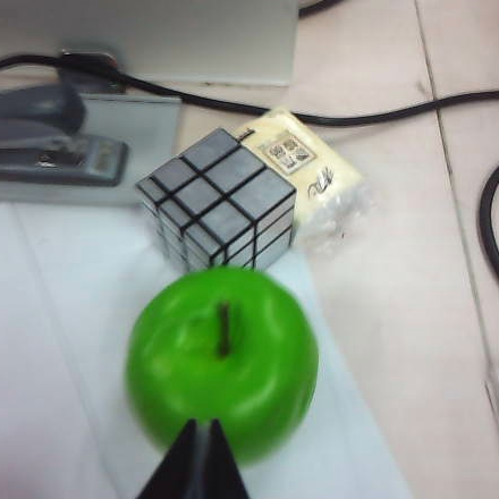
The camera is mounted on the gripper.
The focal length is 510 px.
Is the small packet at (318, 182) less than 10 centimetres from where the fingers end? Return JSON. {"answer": false}
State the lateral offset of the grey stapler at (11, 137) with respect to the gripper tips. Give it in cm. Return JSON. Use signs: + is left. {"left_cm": 13.0}
